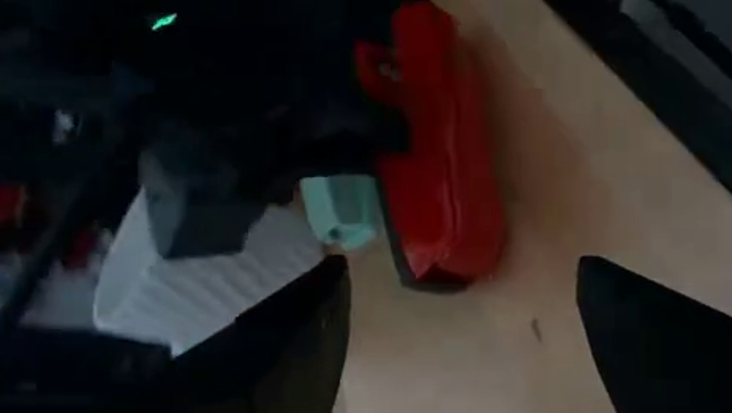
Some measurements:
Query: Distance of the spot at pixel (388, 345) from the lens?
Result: About 32.4 centimetres from the camera.
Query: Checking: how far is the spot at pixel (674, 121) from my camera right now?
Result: It's about 19.4 centimetres away.
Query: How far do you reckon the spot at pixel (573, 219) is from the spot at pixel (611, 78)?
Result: It comes to 6.8 centimetres.
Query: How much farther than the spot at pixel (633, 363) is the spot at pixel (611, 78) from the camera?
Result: Around 14.4 centimetres deeper.
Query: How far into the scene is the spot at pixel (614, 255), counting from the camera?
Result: 20.6 centimetres from the camera.
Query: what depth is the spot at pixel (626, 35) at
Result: It's roughly 22.3 centimetres from the lens.
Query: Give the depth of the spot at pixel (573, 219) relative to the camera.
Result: Somewhere near 22.7 centimetres.
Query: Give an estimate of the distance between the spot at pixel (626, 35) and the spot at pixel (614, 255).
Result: I'd say 10.3 centimetres.
